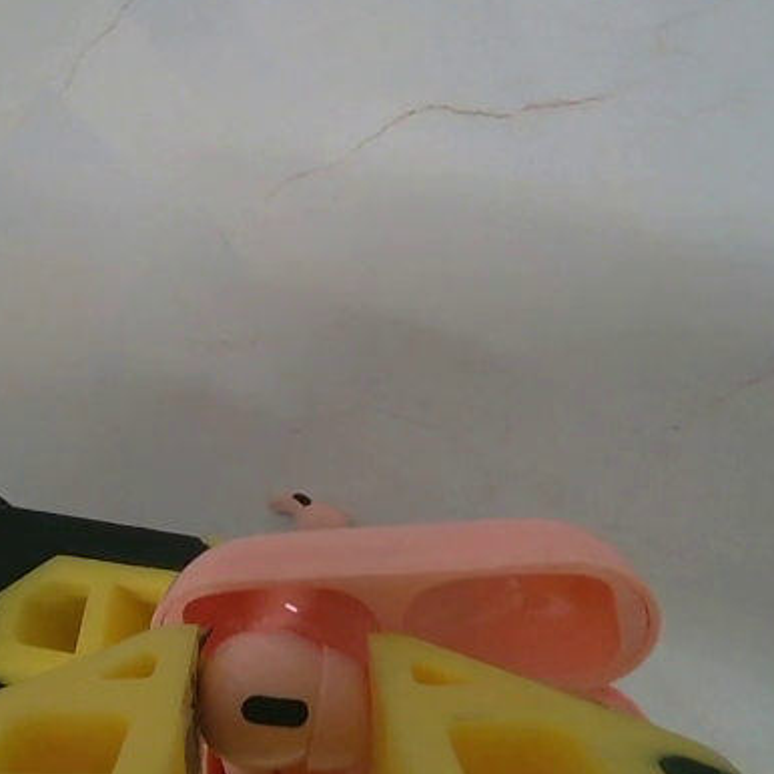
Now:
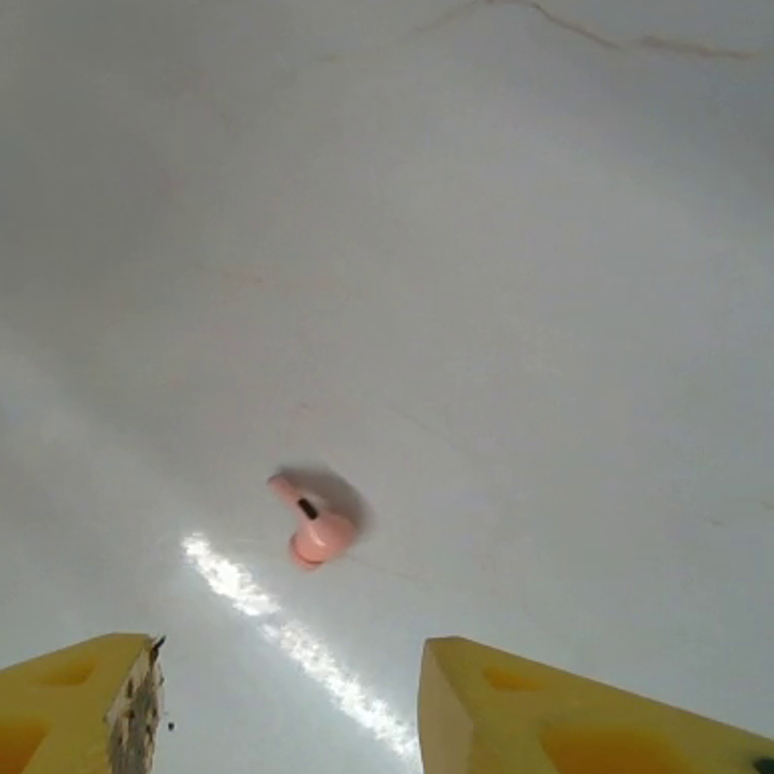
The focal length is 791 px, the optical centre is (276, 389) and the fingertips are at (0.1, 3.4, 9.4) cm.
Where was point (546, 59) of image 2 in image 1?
[459, 134]
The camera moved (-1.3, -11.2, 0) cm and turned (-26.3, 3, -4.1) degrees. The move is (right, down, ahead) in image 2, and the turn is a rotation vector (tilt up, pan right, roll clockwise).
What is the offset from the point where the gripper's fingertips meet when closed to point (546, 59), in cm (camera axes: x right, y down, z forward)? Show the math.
Match in image 1: (459, 134)
Lens distortion: small
With the camera's turn undone = (459, 134) rotated by (26.3, -3, 4.1) degrees = (505, -351)
Parallax in y = -351 - 59 = -410 px
Pixels from centre = -351 - 389 = -740 px
Depth = (focal length * move down - pixels from centre * move ahead) / parallax = (791 * (-11.2) - (-740) * 0) / (-410) = (-8859.2 - 0) / (-410) = -8859.2 / (-410) = 21.6 cm
Right of the camera = (x - centre x) * depth / focal length = (546 - 276) * 21.6 / 791 = 7.4 cm
Down from the camera = (y - centre y) * depth / focal length = (59 - 389) * 21.6 / 791 = -9.0 cm
From the fingertips = (right, down, depth) - fingertips = (7.4, -9.0, 21.6) - (0.1, 3.4, 9.4) = (7.3, -12.4, 12.2) cm
Between the fingers? no
